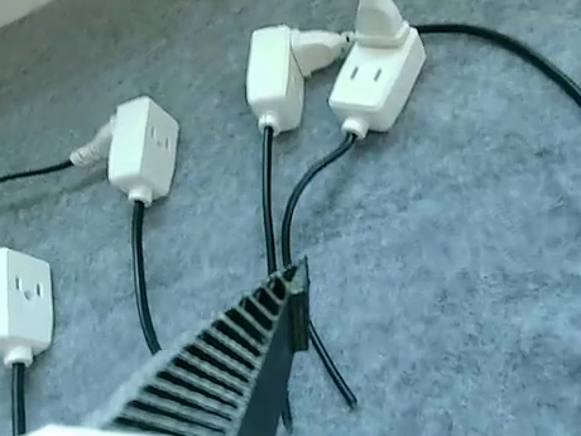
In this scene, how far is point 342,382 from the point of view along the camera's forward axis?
0.691ft

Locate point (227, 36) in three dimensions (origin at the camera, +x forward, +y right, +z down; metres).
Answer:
(0.340, -0.037, -0.109)

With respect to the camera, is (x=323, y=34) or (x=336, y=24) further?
(x=336, y=24)

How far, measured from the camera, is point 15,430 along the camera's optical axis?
10.14 inches

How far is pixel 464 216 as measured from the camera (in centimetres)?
22.0

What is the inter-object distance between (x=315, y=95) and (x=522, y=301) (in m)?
0.145

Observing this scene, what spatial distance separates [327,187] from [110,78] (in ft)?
0.621

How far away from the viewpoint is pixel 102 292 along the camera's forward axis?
286 millimetres

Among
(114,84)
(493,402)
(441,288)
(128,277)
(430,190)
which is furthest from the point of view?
(114,84)

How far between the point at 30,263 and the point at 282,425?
15.8cm

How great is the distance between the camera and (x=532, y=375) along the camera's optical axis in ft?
0.608

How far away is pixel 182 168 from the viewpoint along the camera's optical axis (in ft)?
0.993

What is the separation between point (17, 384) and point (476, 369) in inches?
7.78

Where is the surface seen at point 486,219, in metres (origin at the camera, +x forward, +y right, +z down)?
(0.216, 0.076, 0.001)

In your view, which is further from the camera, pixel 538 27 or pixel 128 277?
pixel 128 277

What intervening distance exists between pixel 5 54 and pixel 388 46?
0.326m

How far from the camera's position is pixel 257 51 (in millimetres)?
277

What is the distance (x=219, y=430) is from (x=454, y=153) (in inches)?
7.03

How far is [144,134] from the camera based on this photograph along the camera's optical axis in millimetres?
287

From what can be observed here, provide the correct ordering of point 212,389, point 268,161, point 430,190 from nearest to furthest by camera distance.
point 212,389
point 430,190
point 268,161

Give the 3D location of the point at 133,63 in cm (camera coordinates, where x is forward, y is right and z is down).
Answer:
(36.8, -10.0, -9.8)

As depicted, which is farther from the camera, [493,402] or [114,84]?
[114,84]

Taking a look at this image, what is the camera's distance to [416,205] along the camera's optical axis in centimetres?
23.2
